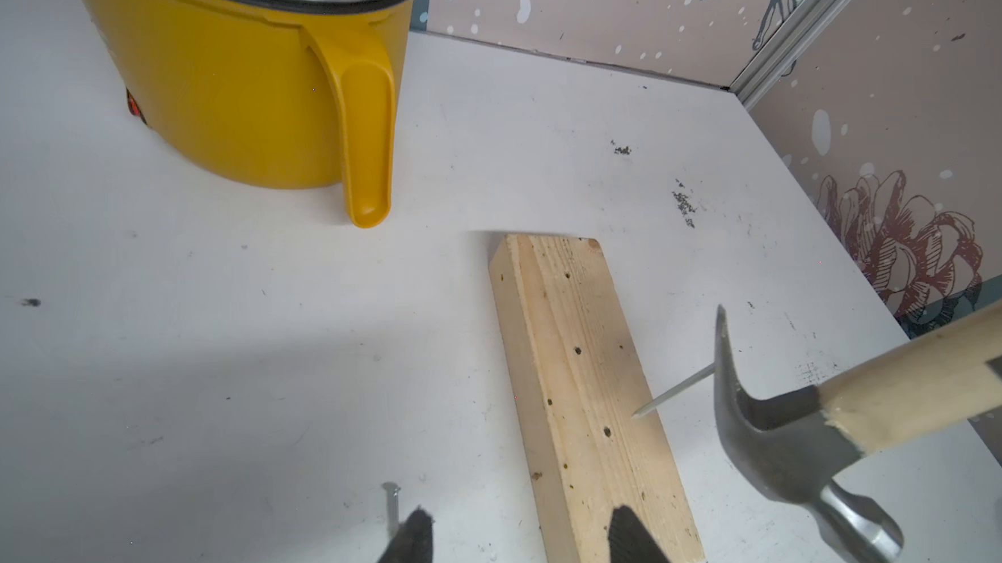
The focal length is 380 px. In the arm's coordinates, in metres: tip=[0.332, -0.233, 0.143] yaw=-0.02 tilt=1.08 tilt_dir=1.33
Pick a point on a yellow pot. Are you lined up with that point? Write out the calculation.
Yellow pot: at (262, 87)
Going straight down, the gripper lands at: (423, 546)
Error right in the image ≈ -0.118 m
Error up in the image ≈ 0.178 m
Image right, in the arm's axes = (cos(yaw), sin(yaw)) = (cos(-0.02), sin(-0.02)) = (1.000, -0.020)
Image up, in the arm's axes = (-sin(yaw), cos(yaw)) = (0.020, 1.000)
Move = error right × image right + error up × image up = -0.118 × (1.000, -0.020) + 0.178 × (0.020, 1.000) = (-0.114, 0.180) m
New position = tip + move = (0.332, -0.233) + (-0.114, 0.180) = (0.218, -0.053) m
Length of the move = √((-0.114)² + 0.180²) = 0.213 m
Lined up (within 0.02 m)? 0.213 ≥ 0.02, so no
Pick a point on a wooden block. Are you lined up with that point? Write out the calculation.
Wooden block: at (599, 458)
Going straight down, the gripper lands at: (423, 546)
Error right in the image ≈ 0.084 m
Error up in the image ≈ 0.039 m
Image right, in the arm's axes = (cos(yaw), sin(yaw)) = (cos(-0.02), sin(-0.02)) = (1.000, -0.020)
Image up, in the arm's axes = (-sin(yaw), cos(yaw)) = (0.020, 1.000)
Move = error right × image right + error up × image up = 0.084 × (1.000, -0.020) + 0.039 × (0.020, 1.000) = (0.085, 0.037) m
New position = tip + move = (0.332, -0.233) + (0.085, 0.037) = (0.417, -0.196) m
Length of the move = √(0.085² + 0.037²) = 0.093 m
Lined up (within 0.02 m)? 0.093 ≥ 0.02, so no
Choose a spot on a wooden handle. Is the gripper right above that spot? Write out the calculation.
Wooden handle: at (898, 413)
Going straight down, the gripper lands at: (423, 546)
Error right in the image ≈ 0.151 m
Error up in the image ≈ 0.038 m
Image right, in the arm's axes = (cos(yaw), sin(yaw)) = (cos(-0.02), sin(-0.02)) = (1.000, -0.020)
Image up, in the arm's axes = (-sin(yaw), cos(yaw)) = (0.020, 1.000)
Move = error right × image right + error up × image up = 0.151 × (1.000, -0.020) + 0.038 × (0.020, 1.000) = (0.152, 0.035) m
New position = tip + move = (0.332, -0.233) + (0.152, 0.035) = (0.484, -0.198) m
Length of the move = √(0.152² + 0.035²) = 0.156 m
Lined up (within 0.02 m)? 0.156 ≥ 0.02, so no
